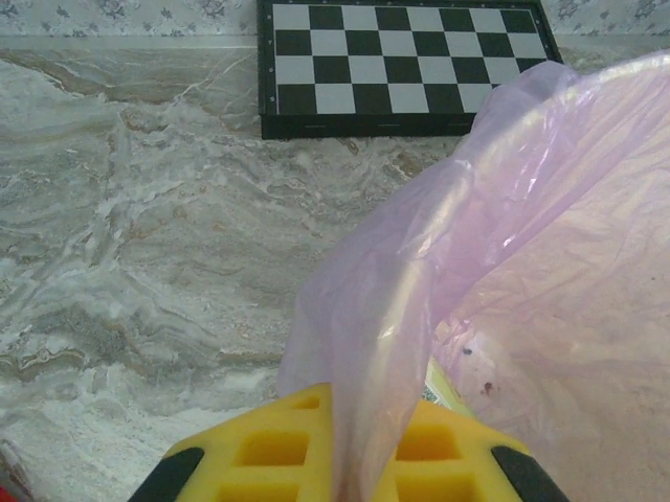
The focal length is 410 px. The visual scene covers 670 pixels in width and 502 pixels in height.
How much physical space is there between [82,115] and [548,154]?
1.612 feet

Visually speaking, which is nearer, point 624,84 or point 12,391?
point 624,84

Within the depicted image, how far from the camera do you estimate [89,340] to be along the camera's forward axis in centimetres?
36.0

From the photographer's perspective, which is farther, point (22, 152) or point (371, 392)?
point (22, 152)

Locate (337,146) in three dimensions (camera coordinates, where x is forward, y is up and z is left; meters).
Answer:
(0.459, 0.117, 0.003)

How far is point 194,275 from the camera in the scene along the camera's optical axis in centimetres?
39.0

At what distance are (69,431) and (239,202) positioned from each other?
24.8 cm

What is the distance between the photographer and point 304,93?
43.2cm

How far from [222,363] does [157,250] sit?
0.419ft

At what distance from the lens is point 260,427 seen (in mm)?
70

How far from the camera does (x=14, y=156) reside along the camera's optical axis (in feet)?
1.37

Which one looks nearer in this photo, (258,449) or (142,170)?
(258,449)

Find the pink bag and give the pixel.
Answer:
(503, 241)

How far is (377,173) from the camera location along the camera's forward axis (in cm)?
45.1

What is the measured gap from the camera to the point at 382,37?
1.546 ft

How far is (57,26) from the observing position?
1.598 ft

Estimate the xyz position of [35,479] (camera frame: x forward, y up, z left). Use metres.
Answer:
(0.319, -0.179, 0.240)

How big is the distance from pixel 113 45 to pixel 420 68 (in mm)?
364
